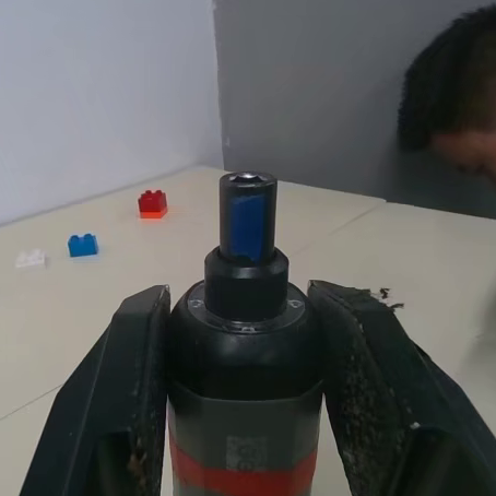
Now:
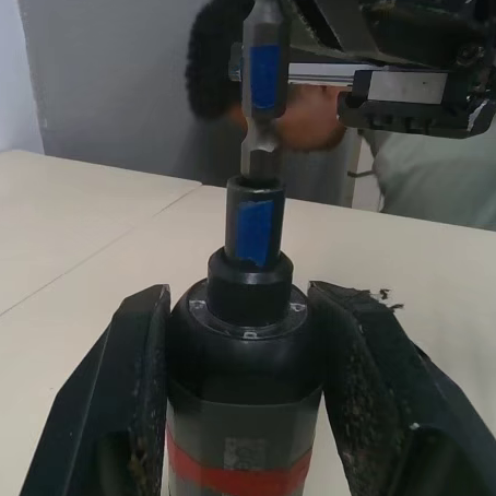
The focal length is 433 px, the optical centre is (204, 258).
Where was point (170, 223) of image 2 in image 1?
[352, 240]
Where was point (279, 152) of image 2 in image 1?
moved
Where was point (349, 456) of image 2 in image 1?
on the gripper
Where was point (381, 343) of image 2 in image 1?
on the gripper
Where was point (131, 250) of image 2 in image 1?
[312, 263]
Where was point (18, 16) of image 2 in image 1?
[213, 47]
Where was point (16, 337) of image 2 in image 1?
hidden
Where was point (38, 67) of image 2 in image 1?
[226, 90]
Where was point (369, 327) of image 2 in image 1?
on the gripper
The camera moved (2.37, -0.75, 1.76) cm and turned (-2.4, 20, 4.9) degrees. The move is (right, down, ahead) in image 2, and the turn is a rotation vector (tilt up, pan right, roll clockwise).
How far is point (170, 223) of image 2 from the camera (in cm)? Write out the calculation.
In image 1: (352, 240)
Lens distortion: small
With the camera's turn undone = (352, 240) rotated by (2.4, -20, -4.9) degrees = (193, 217)
Parallax in x = 193 - 170 = 23 px
Pixels from centre = 193 - 204 = -11 px
Depth = (focal length * move right - pixels from centre * move ahead) / parallax = (433 * 2.37 - (-11) * 1.76) / 23 = (1026.21 - (-19.36)) / 23 = 1045.57 / 23 = 45.5 cm
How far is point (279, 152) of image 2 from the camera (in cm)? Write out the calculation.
In image 1: it moved, so can't triangulate
Depth ≈ 7.7 cm
